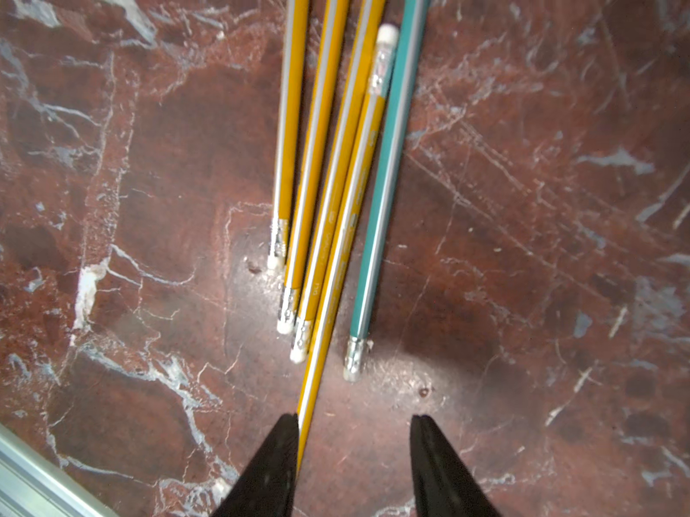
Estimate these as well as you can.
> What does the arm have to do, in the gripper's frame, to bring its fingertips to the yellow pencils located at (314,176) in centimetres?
Left by 2 cm; up by 7 cm; forward by 5 cm
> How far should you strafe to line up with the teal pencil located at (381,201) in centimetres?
Right by 1 cm
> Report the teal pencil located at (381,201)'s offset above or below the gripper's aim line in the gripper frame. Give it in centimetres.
Up by 6 cm
